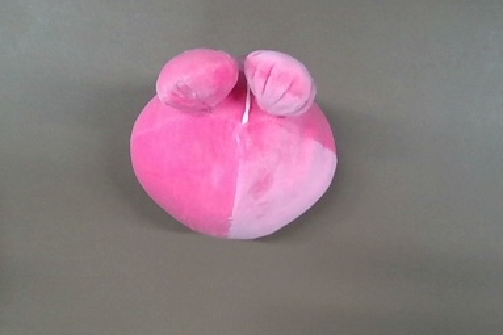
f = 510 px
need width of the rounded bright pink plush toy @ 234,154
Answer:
It measures about 18.0 cm.
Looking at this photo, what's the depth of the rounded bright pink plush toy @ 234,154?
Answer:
Close to 39.0 cm.
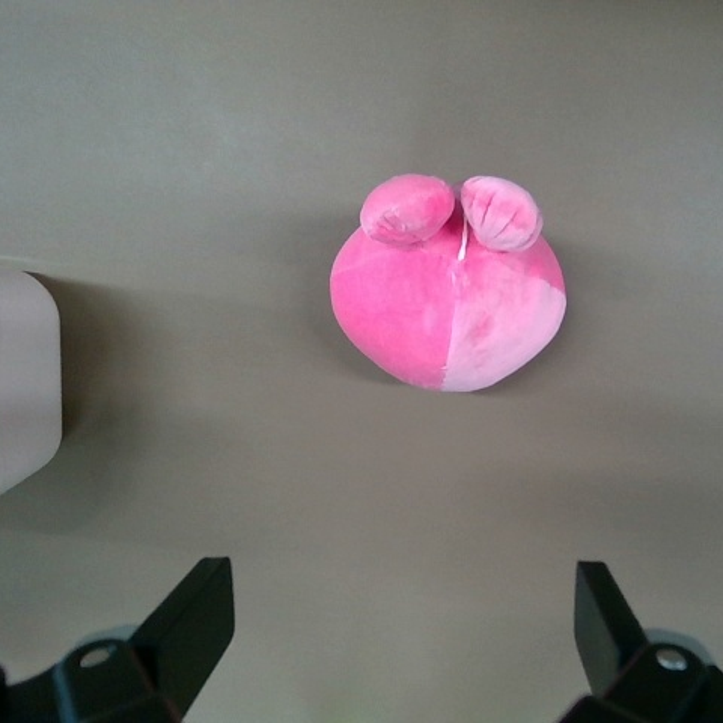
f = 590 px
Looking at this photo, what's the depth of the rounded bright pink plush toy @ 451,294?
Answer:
Close to 39.1 cm.
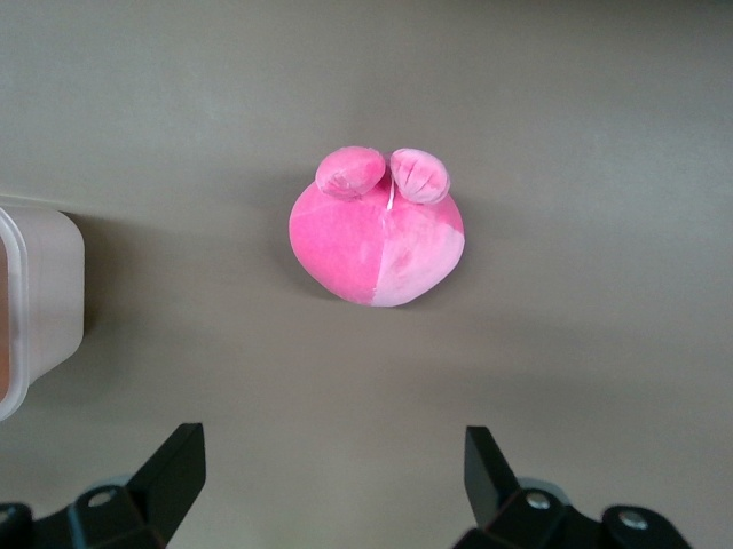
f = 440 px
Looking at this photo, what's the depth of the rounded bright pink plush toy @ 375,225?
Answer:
Close to 40.0 cm.
